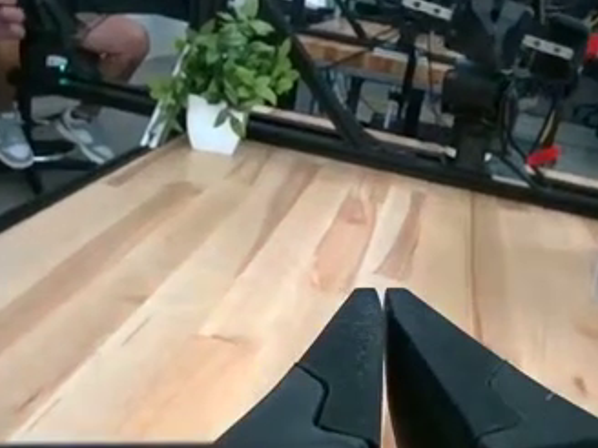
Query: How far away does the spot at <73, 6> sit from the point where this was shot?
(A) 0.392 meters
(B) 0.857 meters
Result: B
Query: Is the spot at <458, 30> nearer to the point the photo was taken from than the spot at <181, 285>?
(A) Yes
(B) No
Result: B
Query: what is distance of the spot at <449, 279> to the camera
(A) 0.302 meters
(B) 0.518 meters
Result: B
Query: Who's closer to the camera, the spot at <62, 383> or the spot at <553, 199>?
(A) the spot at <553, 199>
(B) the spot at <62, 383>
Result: B
